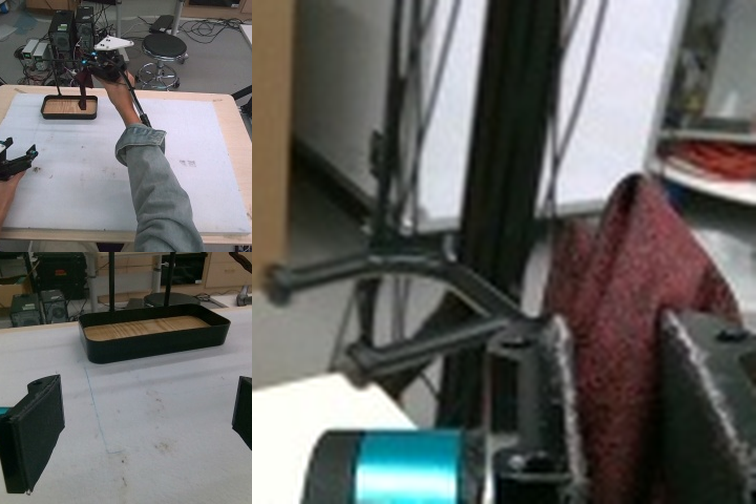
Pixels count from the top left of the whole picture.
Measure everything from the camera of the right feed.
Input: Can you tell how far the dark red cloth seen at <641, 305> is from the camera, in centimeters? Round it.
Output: 11 centimeters
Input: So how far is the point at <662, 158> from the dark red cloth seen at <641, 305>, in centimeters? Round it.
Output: 270 centimeters
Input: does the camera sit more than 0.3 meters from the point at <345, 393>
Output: yes
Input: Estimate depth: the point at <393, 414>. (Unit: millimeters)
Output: 579 millimeters
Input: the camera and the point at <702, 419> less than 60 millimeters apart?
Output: no
